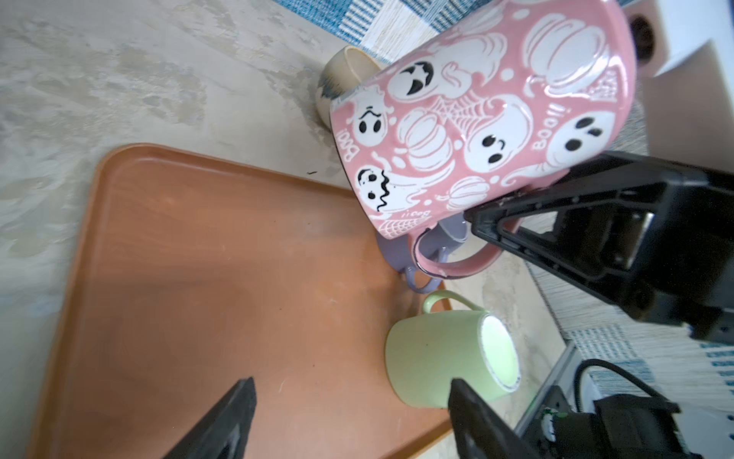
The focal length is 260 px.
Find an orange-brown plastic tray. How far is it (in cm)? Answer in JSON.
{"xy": [233, 278], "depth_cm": 21.8}
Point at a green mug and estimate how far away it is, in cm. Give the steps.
Position in the image: (439, 346)
Edges: (385, 357), (511, 339)
Apparent span = √((511 - 385)² + (357 - 339)²) = 127 px
Real span ≈ 12.0 cm
Distance from the camera = focal length · real span / apparent span = 260 · 12.0 / 127 = 24.6 cm
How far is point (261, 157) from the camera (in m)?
0.293
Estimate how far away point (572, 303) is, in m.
0.607
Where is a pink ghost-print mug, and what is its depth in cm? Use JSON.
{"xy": [505, 101], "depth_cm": 10.5}
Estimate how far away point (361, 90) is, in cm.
13.2
